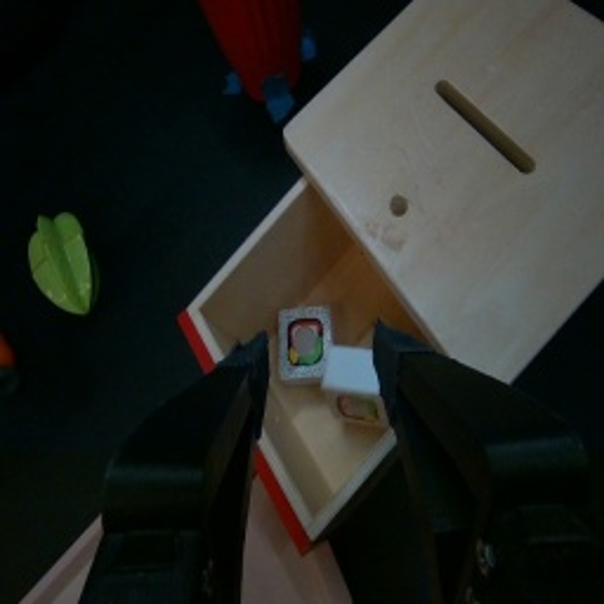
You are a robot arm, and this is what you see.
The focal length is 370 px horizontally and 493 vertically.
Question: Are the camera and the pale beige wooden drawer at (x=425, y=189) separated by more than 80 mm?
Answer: Yes

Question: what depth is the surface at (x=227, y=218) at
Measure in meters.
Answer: It's roughly 0.306 m from the lens.

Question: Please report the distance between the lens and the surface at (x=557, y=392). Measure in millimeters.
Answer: It's 232 mm away.

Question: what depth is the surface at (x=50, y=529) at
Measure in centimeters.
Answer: That's 25.9 cm.

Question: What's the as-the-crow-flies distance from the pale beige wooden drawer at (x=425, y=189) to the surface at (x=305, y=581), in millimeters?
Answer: Roughly 182 mm.

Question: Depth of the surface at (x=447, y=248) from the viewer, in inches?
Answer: Estimated at 6.4 in.

